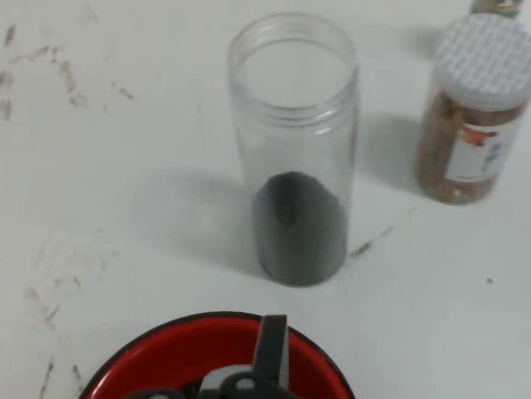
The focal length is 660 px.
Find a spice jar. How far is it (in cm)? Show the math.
Location: (488, 62)
Edges: (430, 92), (517, 126)
Span in pixels = √((517 − 430)² + (126 − 92)²) = 93 px
Real span ≈ 5.8 cm
Distance = focal length × real span / span in pixels = 660 × 5.8 / 93 = 41.2 cm
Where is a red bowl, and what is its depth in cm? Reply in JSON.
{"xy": [174, 356], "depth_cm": 37.6}
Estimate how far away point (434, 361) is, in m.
0.42
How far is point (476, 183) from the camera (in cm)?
45.6
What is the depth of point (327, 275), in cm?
44.5
